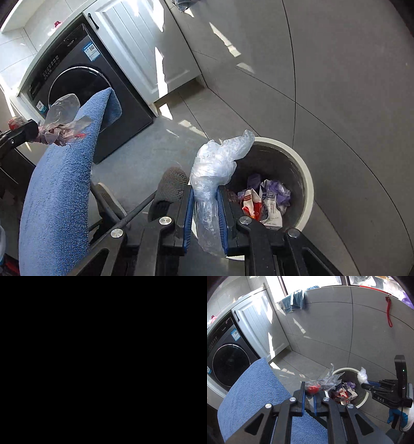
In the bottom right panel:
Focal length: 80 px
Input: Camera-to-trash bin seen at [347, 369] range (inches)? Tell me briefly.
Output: The depth is 16.9 in.
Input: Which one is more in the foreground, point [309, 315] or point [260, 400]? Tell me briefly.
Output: Going with point [260, 400].
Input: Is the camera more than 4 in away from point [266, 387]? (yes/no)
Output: Yes
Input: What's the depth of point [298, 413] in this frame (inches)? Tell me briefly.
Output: Its depth is about 2.6 in.
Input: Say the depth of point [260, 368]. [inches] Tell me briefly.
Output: About 11.3 in from the camera.
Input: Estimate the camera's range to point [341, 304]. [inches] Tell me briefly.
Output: Estimated at 10.6 in.
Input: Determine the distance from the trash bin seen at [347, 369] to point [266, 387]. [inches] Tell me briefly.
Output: 16.5 in
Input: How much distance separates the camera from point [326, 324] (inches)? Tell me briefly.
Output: 16.6 in.
